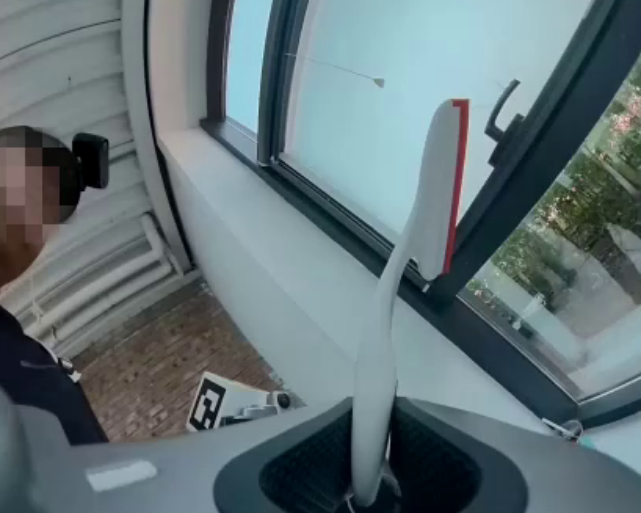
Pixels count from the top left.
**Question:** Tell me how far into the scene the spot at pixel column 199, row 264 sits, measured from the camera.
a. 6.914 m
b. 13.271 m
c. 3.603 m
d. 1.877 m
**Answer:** d.

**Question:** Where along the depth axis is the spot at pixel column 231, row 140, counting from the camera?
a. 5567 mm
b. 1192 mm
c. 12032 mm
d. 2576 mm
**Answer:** b.

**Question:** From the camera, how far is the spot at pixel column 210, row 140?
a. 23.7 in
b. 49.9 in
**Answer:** b.

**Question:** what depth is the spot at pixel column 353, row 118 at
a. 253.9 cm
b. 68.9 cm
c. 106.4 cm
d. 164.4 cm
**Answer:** b.

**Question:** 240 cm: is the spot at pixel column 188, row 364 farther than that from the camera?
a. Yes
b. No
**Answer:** b.

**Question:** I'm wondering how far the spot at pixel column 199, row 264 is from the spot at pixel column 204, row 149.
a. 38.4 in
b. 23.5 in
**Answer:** a.

